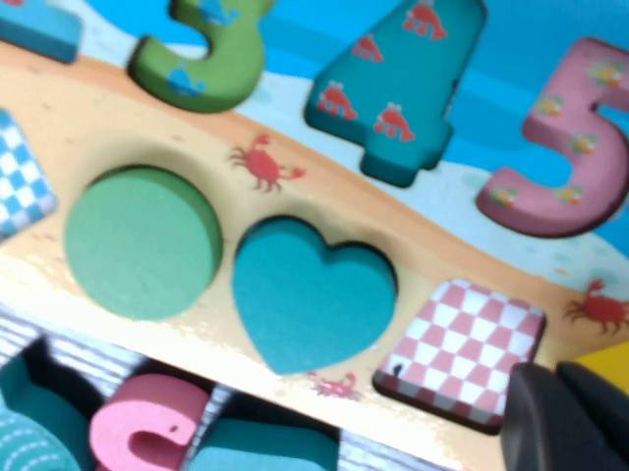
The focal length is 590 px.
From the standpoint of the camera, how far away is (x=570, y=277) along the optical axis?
0.119 m

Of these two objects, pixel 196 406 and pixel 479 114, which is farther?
pixel 196 406

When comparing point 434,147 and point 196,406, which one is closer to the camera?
point 434,147

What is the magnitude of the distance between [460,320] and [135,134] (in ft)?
0.255

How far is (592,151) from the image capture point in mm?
112

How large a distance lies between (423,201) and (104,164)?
0.064 m

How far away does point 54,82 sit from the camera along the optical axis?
4.60 inches

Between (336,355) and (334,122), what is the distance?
47 millimetres

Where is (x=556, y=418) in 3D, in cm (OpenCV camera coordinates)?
(3.7, 2.6, 9.0)

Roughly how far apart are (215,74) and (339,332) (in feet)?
0.185

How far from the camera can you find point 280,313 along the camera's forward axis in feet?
0.395

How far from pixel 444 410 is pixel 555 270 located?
4.1cm

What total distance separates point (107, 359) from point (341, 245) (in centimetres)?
8.9

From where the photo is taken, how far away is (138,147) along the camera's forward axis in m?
0.118

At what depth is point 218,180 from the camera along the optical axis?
0.390ft

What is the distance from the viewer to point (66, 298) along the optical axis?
0.134 meters

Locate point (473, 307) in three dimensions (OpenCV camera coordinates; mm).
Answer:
(35, 14, 127)

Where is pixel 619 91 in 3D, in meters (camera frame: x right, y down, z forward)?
(0.057, -0.027, 0.109)

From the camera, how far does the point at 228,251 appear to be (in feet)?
0.406

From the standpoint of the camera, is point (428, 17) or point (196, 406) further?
point (196, 406)

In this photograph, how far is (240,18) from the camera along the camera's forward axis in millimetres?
110
